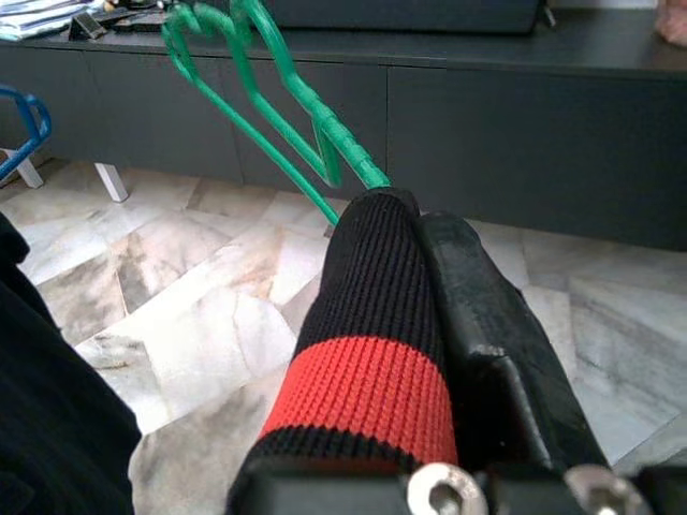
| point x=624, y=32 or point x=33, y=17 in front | Point x=624, y=32. |
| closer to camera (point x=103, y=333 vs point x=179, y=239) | Point x=103, y=333. |
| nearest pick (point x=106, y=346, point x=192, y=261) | Point x=106, y=346. |
